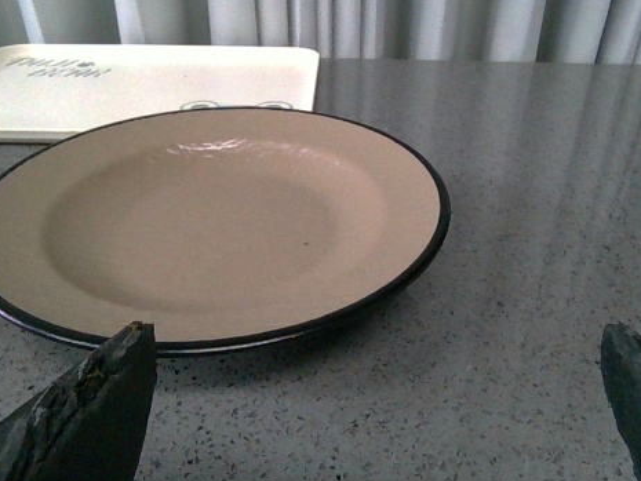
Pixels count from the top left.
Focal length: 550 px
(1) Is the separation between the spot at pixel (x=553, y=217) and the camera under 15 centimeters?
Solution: no
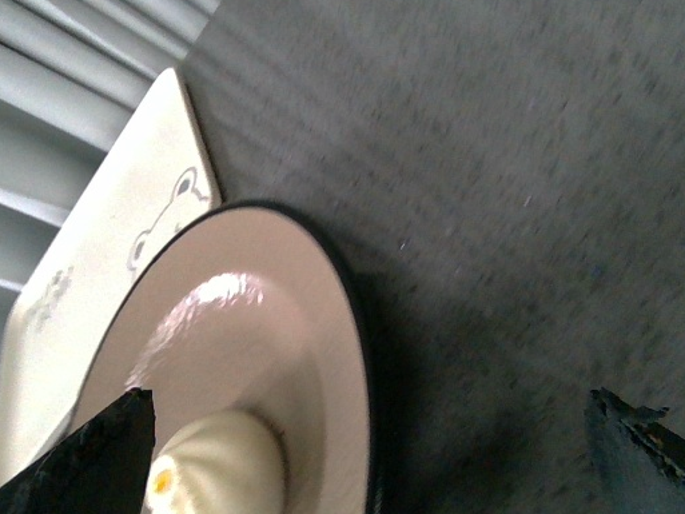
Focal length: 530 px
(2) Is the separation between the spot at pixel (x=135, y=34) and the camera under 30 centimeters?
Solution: no
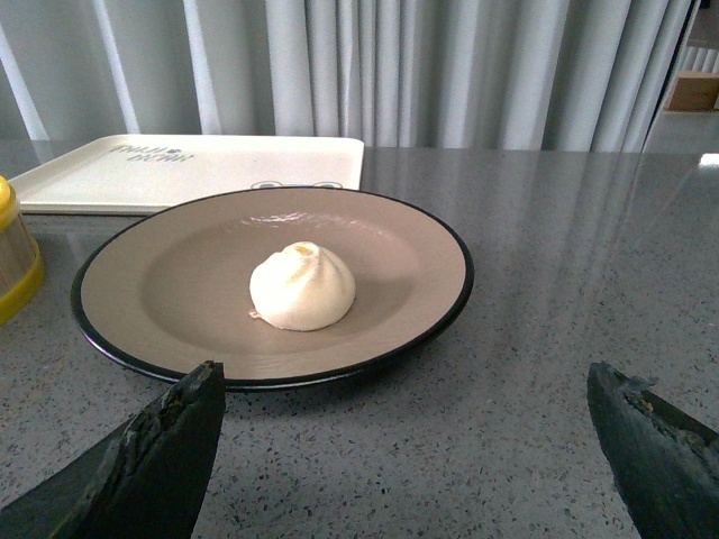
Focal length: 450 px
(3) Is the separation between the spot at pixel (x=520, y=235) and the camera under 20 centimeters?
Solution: no
